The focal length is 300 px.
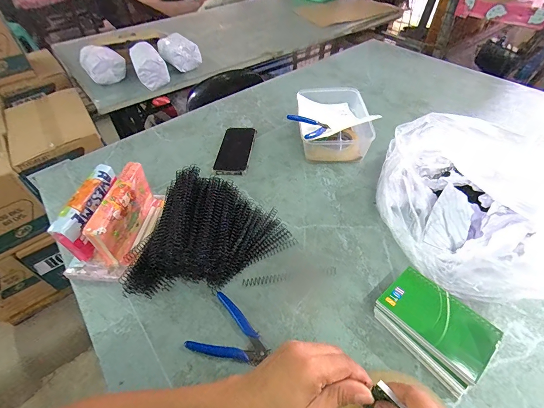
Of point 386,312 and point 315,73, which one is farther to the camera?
point 315,73

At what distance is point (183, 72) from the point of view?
140.7 centimetres

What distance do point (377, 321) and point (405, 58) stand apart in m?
1.041

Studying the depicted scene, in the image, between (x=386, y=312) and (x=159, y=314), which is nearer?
(x=386, y=312)

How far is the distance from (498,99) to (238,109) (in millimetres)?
750

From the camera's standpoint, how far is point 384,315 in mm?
403

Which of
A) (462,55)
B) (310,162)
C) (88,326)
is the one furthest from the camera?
(462,55)

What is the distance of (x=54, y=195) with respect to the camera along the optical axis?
2.251 ft

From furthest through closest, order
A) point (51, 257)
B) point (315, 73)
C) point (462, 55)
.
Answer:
point (462, 55), point (51, 257), point (315, 73)

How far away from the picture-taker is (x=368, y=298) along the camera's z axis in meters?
0.455

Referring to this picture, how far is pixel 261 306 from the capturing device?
45.5 centimetres

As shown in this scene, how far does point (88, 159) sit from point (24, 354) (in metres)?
1.193

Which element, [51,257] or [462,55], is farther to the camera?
[462,55]

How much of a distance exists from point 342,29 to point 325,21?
0.236 meters

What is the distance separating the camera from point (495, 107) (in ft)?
2.705

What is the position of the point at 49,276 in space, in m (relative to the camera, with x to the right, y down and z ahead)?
(-0.972, 0.316, 1.290)

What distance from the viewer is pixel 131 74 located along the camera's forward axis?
143.9 centimetres

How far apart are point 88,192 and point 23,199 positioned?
0.822 metres

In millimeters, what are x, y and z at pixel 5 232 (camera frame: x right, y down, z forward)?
(-983, 106, 1091)

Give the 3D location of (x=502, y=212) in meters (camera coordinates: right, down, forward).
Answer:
(0.347, 0.013, 0.444)

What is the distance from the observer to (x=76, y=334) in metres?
1.351

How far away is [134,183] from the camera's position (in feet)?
1.684

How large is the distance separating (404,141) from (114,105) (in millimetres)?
1211
